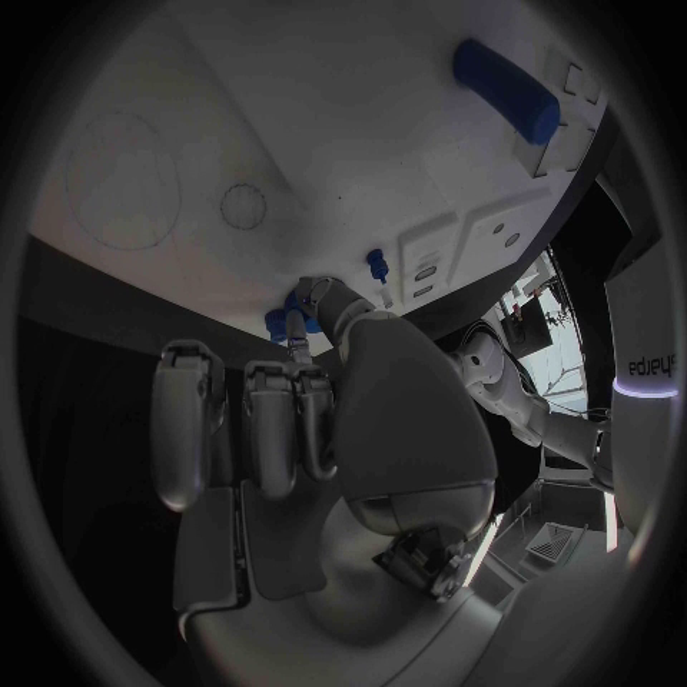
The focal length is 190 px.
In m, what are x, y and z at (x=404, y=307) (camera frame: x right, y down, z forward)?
(0.094, -0.040, 0.268)

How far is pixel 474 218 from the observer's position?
0.12 metres

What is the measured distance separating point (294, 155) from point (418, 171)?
70mm

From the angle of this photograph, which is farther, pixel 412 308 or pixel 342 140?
pixel 412 308

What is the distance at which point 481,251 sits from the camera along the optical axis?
171 mm

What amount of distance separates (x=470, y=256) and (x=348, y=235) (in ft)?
0.49

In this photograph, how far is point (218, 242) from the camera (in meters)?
0.09

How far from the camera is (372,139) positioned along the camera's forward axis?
0.07 meters

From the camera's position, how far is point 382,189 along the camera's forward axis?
96 millimetres

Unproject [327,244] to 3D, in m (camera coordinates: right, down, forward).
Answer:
(-0.008, -0.053, 0.123)

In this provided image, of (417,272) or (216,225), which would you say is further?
(417,272)

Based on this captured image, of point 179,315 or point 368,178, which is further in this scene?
point 179,315

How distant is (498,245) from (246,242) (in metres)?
0.25

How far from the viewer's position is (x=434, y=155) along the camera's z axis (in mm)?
79

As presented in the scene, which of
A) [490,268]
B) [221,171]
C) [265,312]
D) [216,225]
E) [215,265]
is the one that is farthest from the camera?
[490,268]

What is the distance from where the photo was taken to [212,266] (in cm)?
10.3

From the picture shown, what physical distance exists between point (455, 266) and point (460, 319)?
0.38m

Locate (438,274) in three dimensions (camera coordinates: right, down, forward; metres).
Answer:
(0.111, -0.061, 0.194)

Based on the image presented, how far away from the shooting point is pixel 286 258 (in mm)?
122

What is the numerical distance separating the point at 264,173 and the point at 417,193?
91 mm

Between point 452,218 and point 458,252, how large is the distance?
2.21 inches

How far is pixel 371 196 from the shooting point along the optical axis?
99 millimetres

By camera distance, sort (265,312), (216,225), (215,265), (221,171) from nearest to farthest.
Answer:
(221,171)
(216,225)
(215,265)
(265,312)
